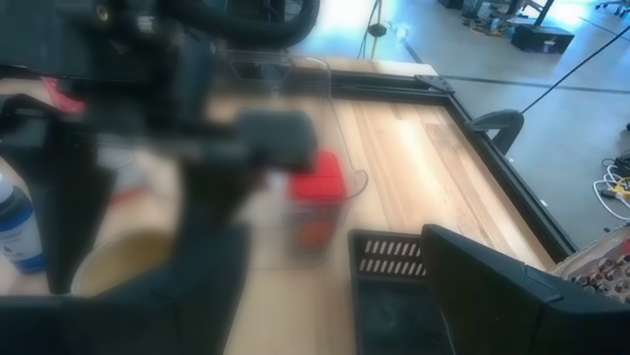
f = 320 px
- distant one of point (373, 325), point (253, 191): point (373, 325)
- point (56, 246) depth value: 15.7 cm
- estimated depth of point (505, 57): 334.6 cm
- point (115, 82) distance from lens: 13.6 cm
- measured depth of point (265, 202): 23.7 cm
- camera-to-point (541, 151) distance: 210.0 cm
